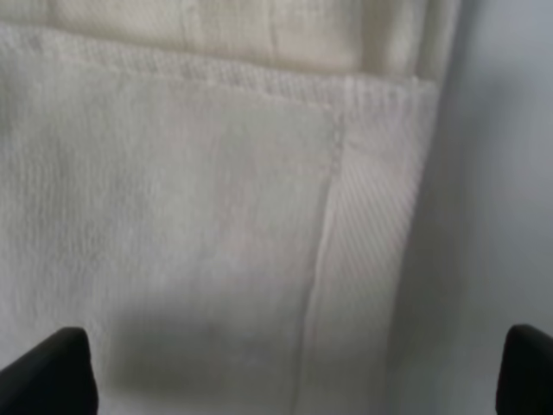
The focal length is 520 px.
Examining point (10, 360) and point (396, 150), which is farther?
point (10, 360)

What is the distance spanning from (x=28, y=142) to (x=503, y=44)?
10.7 centimetres

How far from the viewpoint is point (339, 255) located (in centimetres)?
12.7

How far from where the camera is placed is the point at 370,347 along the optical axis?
0.443 ft

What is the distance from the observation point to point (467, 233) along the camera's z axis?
0.127 m

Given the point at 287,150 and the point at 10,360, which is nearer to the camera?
the point at 287,150

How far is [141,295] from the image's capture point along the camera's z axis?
0.445 feet

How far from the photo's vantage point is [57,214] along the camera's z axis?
0.422 ft

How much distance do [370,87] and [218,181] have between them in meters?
0.040

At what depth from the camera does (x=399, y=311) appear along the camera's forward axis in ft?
0.445

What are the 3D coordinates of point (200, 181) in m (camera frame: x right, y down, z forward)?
(-0.018, -0.007, 0.124)

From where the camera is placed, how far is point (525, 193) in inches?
4.82

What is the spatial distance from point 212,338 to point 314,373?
28mm

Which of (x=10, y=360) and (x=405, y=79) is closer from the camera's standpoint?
(x=405, y=79)

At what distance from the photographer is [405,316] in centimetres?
13.6

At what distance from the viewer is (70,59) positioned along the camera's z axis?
115 millimetres

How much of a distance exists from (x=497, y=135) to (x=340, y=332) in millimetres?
60

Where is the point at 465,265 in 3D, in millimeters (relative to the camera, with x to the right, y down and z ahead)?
(46, 14, 130)

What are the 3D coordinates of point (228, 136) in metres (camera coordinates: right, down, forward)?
(-0.011, -0.017, 0.119)

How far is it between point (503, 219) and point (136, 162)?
0.286ft

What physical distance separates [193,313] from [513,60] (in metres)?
0.095
